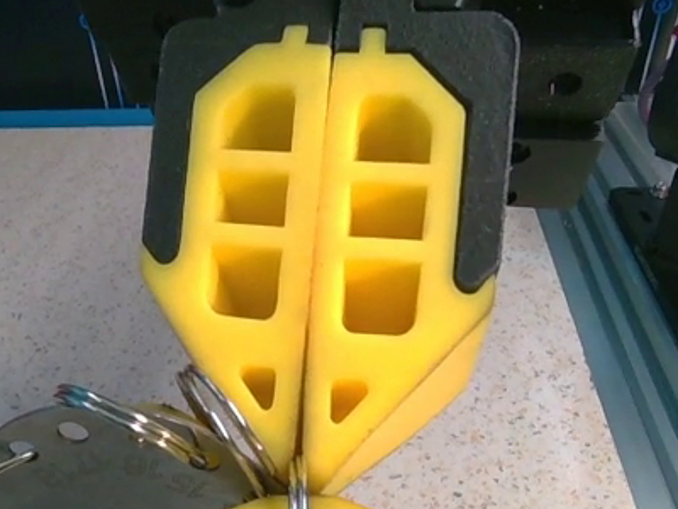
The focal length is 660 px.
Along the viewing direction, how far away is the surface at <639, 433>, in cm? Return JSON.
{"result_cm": 33.7}
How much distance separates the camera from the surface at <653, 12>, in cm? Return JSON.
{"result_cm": 65.1}
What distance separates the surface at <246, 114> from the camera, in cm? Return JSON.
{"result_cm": 9.9}
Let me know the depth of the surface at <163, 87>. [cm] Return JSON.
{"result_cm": 9.8}
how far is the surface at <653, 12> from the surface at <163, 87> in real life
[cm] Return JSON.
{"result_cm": 66.9}
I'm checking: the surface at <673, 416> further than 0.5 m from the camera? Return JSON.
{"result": false}
